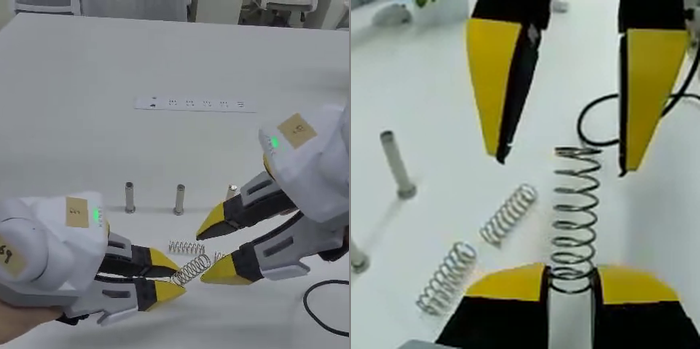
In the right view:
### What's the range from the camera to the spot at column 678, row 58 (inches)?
3.7 in.

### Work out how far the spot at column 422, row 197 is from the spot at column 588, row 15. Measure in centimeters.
58.2 cm.

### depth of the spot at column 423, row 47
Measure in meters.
0.587 m.

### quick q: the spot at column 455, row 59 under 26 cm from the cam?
No.

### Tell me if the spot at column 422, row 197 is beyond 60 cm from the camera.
No.

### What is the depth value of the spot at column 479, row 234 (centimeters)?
23.3 cm.

